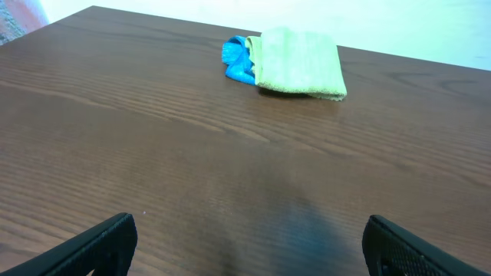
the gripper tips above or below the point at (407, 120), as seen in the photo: below
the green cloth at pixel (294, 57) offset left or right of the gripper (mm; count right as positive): +72
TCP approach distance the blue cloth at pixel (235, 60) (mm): 369
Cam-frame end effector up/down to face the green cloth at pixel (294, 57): up
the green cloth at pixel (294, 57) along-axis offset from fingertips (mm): 327
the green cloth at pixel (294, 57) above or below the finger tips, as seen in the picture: above
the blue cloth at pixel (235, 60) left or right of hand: left
